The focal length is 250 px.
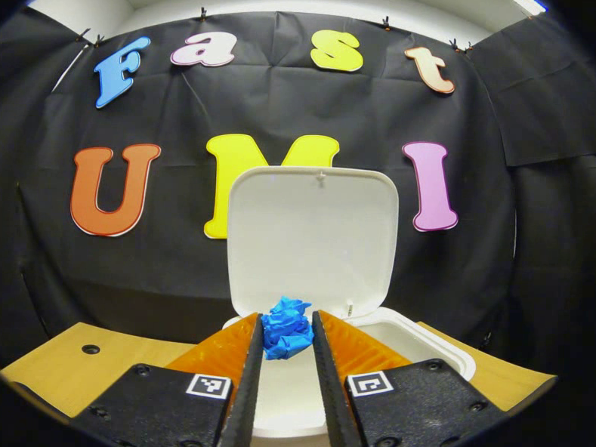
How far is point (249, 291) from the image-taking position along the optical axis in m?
0.239

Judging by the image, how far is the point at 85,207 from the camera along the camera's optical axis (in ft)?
1.473

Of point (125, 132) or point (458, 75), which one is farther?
point (458, 75)

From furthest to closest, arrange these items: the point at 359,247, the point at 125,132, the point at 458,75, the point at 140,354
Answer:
the point at 458,75, the point at 125,132, the point at 140,354, the point at 359,247

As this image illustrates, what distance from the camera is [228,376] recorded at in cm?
7.6

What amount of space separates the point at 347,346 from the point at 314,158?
1.720 feet

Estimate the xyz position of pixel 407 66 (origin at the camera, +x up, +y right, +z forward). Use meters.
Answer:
(0.600, 0.385, 0.596)

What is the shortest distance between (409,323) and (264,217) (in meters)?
0.200

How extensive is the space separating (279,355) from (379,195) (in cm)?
19.6

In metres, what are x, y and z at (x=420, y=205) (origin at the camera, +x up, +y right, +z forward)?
(0.051, 0.334, 0.597)

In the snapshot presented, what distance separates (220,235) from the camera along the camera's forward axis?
1.718ft

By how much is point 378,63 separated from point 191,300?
95.9 centimetres

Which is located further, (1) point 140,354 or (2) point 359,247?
(1) point 140,354

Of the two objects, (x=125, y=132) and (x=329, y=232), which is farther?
(x=125, y=132)

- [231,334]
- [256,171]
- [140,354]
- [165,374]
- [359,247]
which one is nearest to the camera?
[165,374]

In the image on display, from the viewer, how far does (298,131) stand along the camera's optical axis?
561mm

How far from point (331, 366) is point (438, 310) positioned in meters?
0.731

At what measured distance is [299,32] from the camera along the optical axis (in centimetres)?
54.3

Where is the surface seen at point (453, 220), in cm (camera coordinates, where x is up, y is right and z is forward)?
(0.3, 46.0, 60.8)

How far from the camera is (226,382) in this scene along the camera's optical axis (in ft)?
0.214

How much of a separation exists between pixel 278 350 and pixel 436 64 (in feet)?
3.384

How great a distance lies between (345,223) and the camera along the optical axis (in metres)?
0.243

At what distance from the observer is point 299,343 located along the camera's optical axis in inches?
4.94
